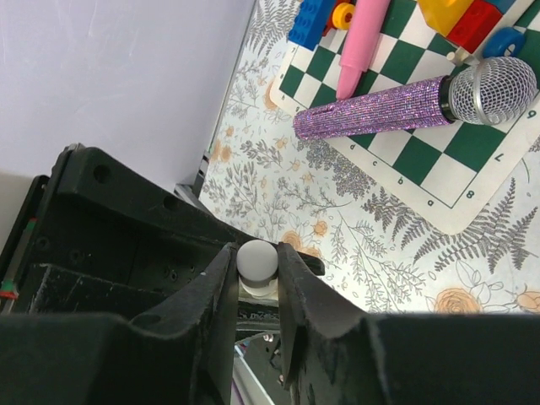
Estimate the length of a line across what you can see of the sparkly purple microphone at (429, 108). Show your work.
Physical size ≈ 20.2 cm
Edges: (322, 139), (535, 79)
Apparent size = √((535 - 322)² + (139 - 79)²) = 221 px
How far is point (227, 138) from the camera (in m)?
0.620
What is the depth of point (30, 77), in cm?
53.9
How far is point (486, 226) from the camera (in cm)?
30.0
